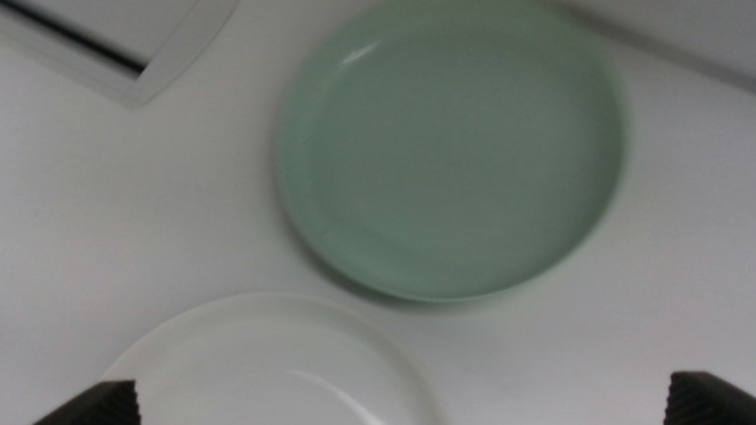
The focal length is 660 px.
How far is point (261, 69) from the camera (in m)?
0.41
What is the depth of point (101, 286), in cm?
36.5
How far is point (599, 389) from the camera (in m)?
0.33
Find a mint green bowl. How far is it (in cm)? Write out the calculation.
Location: (448, 145)
Opposite edges: (278, 143), (622, 143)
Apparent span = 622 - 278 = 344 px
Real span ≈ 19.6 cm
Depth = focal length × real span / apparent span = 660 × 19.6 / 344 = 37.6 cm
